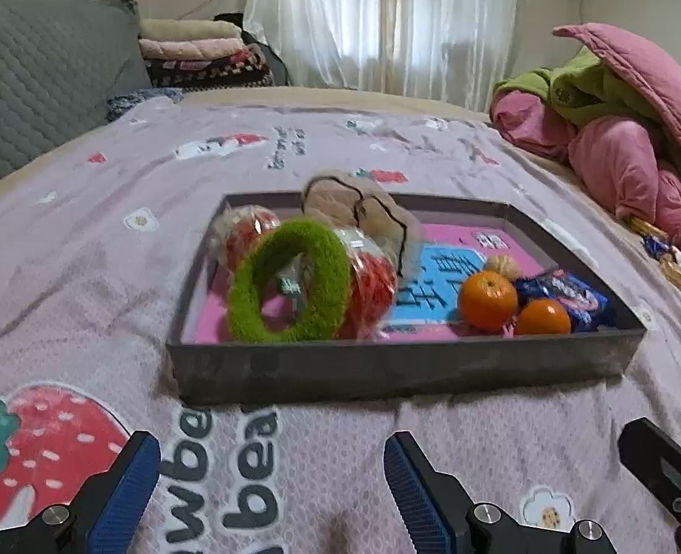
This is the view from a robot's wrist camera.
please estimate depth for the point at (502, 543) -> 2.4 inches
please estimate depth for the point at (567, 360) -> 7.6 inches
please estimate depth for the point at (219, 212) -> 12.4 inches
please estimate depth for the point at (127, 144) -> 23.2 inches
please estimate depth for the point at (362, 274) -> 7.6 inches
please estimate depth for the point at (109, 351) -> 7.6 inches
